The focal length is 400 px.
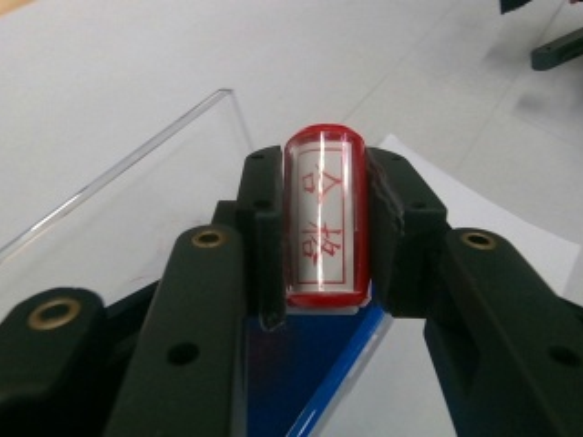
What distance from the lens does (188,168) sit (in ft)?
0.890

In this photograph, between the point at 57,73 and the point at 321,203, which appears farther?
the point at 57,73

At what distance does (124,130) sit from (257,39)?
0.494ft

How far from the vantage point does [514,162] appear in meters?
0.299

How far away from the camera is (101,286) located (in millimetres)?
221

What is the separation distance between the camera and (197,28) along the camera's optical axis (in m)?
0.359

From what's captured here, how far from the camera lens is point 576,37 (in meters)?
0.297

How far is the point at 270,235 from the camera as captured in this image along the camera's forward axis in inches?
3.30

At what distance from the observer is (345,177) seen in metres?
0.103

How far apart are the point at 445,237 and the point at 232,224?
0.150 feet

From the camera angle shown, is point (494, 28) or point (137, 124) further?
point (494, 28)

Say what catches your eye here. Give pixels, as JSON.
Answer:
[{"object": "clear lid", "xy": [90, 226]}, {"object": "red-and-clear stamp", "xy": [325, 217]}]

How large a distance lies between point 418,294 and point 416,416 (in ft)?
0.460

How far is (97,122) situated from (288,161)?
0.235 meters

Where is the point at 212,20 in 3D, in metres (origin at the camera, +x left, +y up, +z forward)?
(0.073, 0.183, 0.366)

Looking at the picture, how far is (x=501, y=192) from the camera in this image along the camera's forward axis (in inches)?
11.12

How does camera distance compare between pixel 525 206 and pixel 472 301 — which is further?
pixel 525 206

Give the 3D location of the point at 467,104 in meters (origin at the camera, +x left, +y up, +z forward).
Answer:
(-0.149, 0.096, 0.332)
